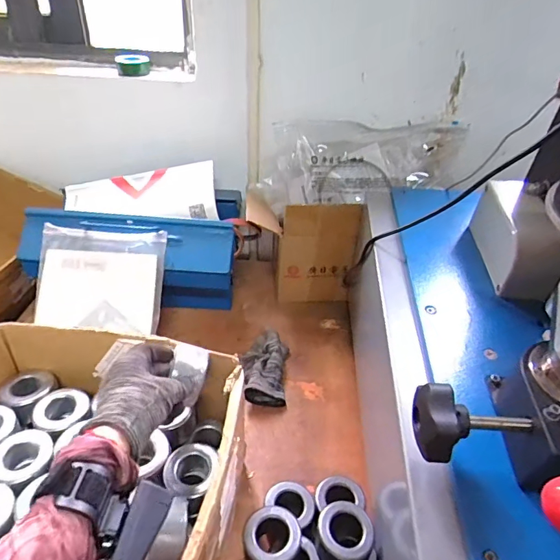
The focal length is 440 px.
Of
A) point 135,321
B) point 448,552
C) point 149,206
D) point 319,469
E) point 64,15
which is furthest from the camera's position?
point 64,15

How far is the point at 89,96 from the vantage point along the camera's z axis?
79.0 centimetres

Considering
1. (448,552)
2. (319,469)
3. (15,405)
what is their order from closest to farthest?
1. (448,552)
2. (15,405)
3. (319,469)

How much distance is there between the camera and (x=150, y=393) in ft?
1.246

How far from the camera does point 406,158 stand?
0.827m

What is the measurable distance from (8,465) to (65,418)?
7.2 cm

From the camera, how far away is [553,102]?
0.536m

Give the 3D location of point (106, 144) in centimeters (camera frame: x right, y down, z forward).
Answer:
(-33.0, -25.8, 83.0)

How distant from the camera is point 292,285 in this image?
84.4cm

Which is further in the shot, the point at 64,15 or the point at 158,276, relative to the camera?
the point at 64,15

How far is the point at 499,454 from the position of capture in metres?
0.416

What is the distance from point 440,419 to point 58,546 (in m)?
0.280

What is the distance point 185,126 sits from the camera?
2.678 ft

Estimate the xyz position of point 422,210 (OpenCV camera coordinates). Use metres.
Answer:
(0.216, -0.106, 0.663)

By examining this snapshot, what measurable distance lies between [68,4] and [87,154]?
0.987ft

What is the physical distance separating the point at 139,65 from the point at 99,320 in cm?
48.5

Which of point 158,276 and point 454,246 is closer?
point 454,246

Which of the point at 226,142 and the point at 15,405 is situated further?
the point at 226,142

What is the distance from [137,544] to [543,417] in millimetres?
328

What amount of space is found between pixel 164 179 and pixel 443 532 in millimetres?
693

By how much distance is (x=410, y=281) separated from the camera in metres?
0.576

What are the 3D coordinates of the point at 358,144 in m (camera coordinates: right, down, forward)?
(0.143, -0.248, 0.800)

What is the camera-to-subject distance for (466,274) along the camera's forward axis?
1.893ft
